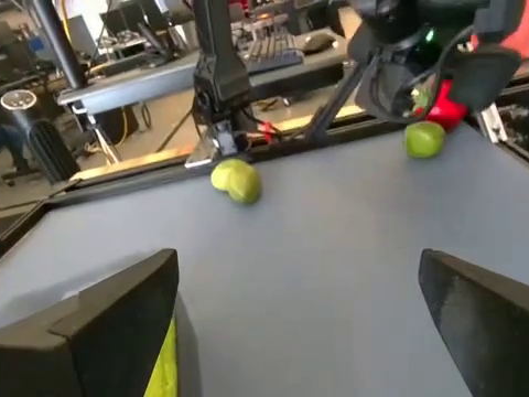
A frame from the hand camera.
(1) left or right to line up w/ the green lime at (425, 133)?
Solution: right
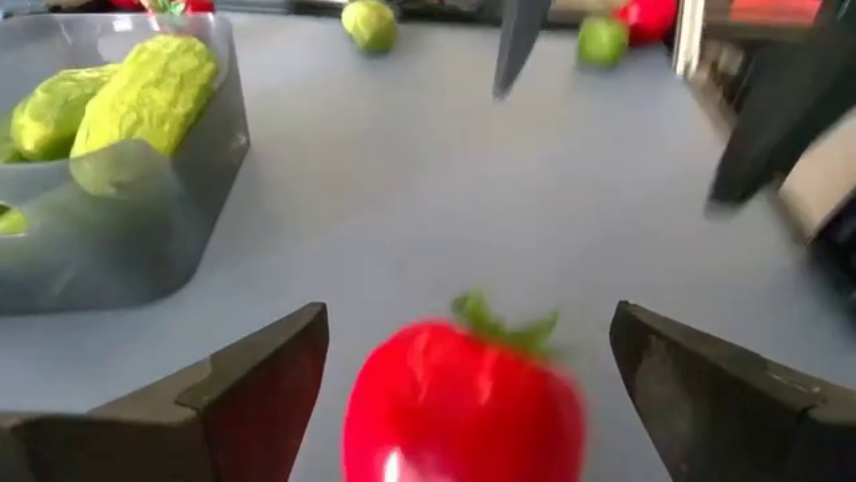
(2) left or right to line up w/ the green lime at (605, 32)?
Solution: right
